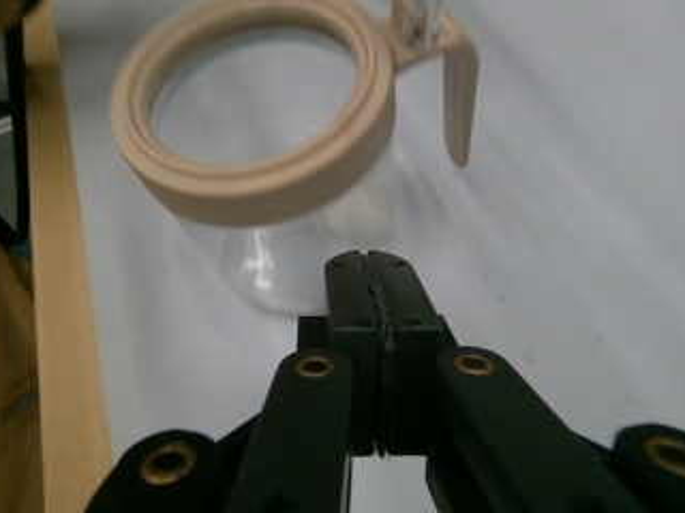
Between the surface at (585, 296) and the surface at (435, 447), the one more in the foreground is the surface at (435, 447).
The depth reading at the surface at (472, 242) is 0.19 meters.
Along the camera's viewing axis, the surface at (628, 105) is 0.22 meters out.
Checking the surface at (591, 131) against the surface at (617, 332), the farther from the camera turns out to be the surface at (591, 131).
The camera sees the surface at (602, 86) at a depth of 0.22 meters.
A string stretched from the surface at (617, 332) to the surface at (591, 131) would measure 0.09 meters.
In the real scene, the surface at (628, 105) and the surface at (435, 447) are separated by 0.21 meters, point to point.
